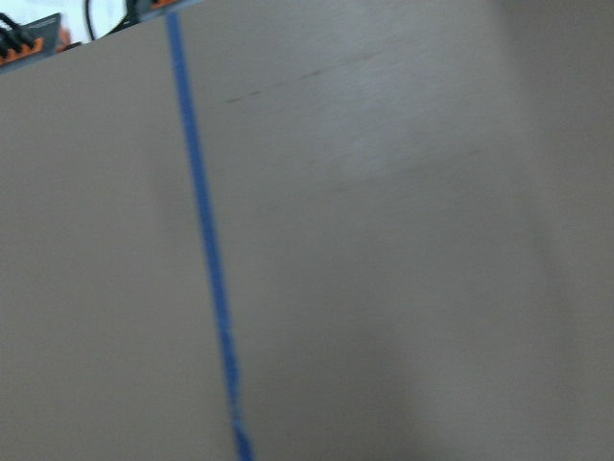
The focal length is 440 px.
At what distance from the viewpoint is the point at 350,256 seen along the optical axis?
10.91 inches

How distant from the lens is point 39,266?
0.314 m

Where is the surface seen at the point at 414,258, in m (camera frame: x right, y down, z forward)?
(0.065, 0.018, 0.270)

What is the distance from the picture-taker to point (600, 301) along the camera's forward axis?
251 mm

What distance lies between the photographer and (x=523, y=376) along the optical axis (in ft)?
0.831

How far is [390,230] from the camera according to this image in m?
0.274

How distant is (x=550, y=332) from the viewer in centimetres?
25.3

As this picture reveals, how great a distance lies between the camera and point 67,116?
0.324 meters

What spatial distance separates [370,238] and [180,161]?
13.9 centimetres

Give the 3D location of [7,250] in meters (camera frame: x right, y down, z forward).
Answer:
(-0.218, 0.015, 0.320)

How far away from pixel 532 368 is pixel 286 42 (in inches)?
10.02

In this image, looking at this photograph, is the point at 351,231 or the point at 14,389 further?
the point at 14,389

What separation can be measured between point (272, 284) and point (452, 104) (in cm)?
16.0

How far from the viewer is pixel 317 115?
290 mm

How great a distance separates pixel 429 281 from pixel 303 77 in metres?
0.155

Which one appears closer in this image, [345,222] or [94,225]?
[345,222]

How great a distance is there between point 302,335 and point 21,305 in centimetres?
20.3

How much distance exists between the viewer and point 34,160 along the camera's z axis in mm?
324

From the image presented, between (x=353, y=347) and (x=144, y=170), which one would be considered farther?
(x=144, y=170)

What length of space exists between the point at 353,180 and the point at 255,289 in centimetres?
9.4

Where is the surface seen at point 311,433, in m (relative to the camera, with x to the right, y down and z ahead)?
(0.002, 0.124, 0.270)
